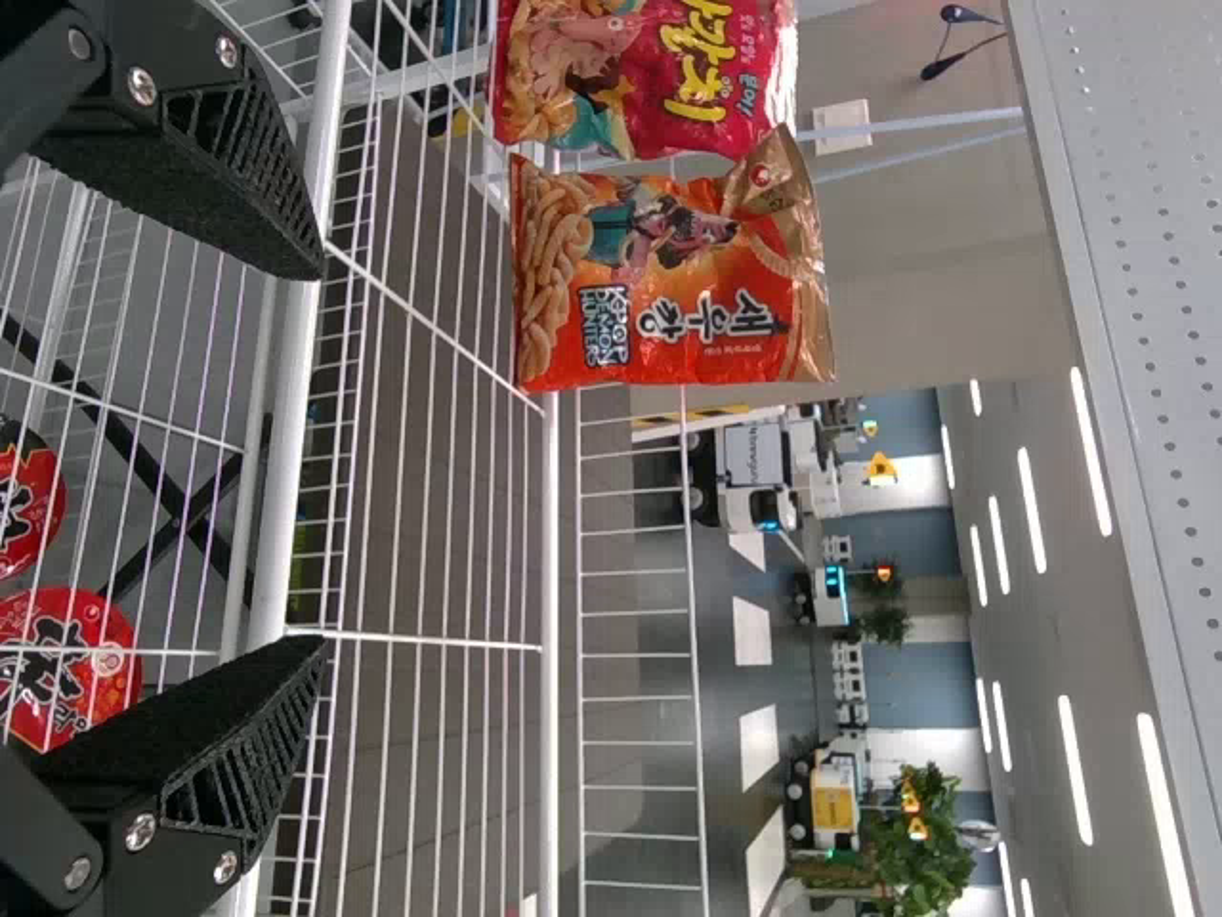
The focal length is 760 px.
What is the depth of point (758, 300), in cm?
47.2
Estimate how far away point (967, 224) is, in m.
1.497
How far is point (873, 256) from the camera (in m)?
1.550
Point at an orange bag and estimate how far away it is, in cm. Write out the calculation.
Pixel: (655, 281)
Endpoints: (513, 265), (822, 253)
Size in the image = √((822 − 513)² + (265 − 253)²) = 309 px
Physical size ≈ 20.0 cm
Depth = focal length × physical size / size in the image = 760 × 20.0 / 309 = 49.2 cm
